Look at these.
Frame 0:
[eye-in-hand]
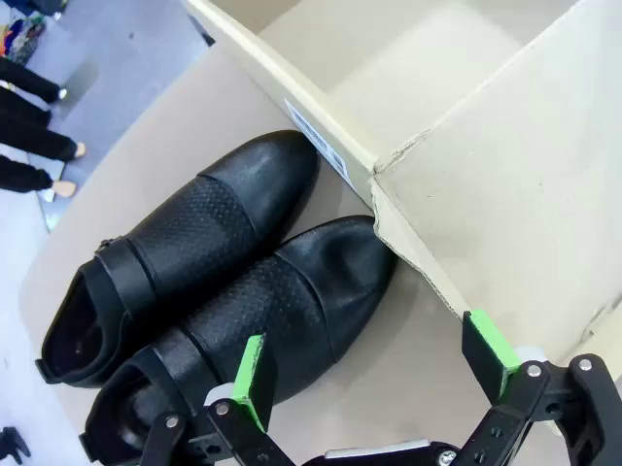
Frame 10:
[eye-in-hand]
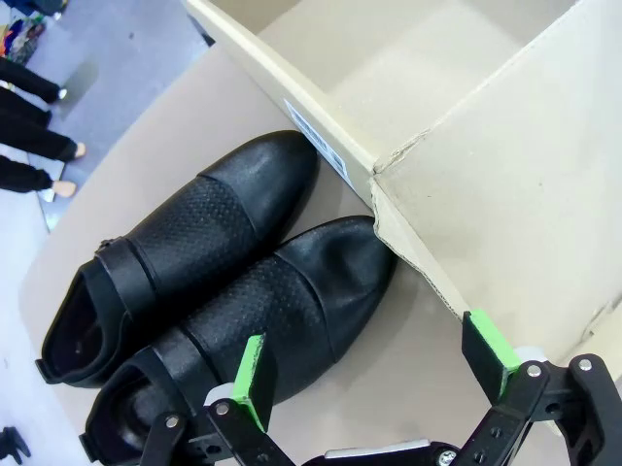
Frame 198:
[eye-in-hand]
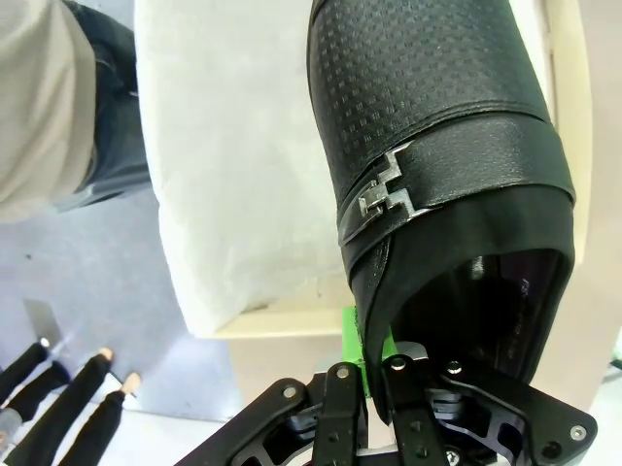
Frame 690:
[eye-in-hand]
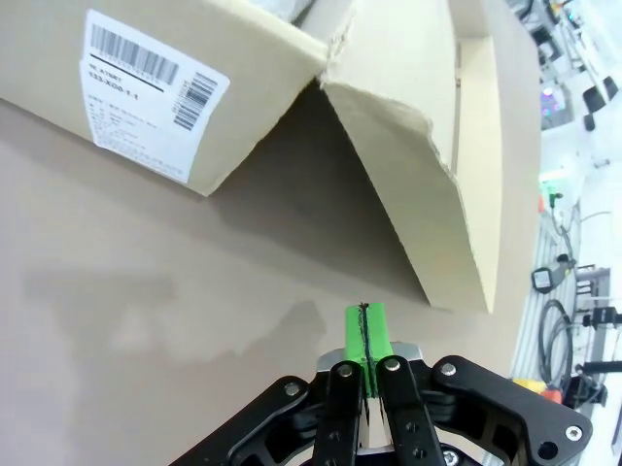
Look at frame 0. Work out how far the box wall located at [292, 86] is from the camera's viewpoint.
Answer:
about 15 centimetres
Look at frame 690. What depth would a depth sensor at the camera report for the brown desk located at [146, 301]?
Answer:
about 15 centimetres
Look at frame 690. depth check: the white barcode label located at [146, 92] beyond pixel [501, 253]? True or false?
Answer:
false
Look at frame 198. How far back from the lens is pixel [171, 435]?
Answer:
about 182 centimetres
